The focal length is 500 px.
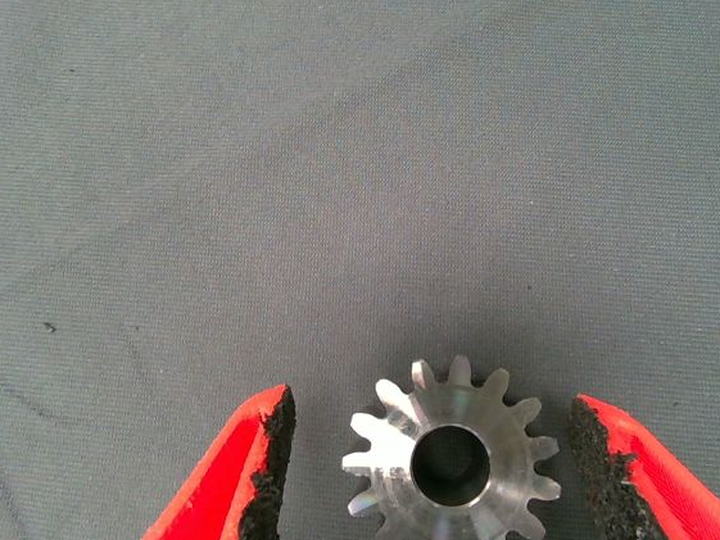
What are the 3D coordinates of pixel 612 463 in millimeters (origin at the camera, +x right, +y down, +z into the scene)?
(40, 31, 76)

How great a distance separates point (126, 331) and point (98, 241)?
2.5cm

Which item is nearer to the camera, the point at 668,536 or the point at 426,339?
the point at 668,536

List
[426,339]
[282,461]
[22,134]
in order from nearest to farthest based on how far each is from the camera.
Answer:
[282,461], [426,339], [22,134]

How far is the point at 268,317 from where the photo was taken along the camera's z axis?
0.125m

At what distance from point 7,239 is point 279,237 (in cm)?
7.2

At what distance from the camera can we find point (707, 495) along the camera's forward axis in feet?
0.210

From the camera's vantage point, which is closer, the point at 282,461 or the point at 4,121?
the point at 282,461

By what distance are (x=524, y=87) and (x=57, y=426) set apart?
0.147 metres

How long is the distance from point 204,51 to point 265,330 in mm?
79

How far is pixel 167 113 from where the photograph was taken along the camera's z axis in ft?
0.453

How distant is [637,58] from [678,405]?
91 mm

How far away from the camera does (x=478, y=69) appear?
5.25 inches

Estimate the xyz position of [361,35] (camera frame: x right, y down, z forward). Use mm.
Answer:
(1, -64, 138)

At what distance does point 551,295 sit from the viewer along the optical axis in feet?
0.395

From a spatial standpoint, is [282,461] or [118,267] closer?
[282,461]

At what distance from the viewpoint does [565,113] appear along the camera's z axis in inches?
5.09

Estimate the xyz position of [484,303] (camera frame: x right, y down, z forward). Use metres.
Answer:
(0.031, 0.008, 0.121)

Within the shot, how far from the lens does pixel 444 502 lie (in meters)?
0.094

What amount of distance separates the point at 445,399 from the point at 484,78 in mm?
85

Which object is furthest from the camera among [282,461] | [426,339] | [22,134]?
[22,134]

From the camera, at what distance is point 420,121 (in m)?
0.132

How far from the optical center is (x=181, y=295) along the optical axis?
0.421 ft
